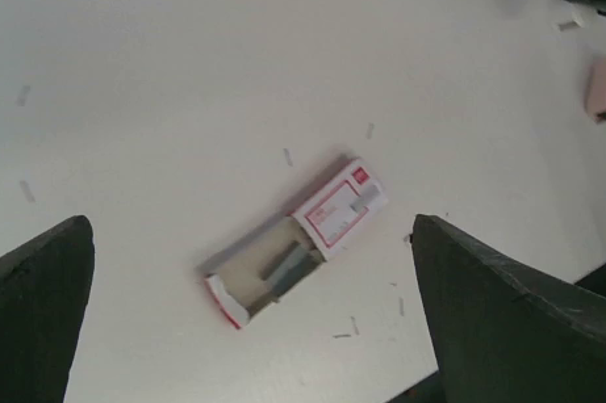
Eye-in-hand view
What's the approach distance from the fingertips to the box located at <296, 244> (centimeters)? No need to be exact.
Answer:
11 cm
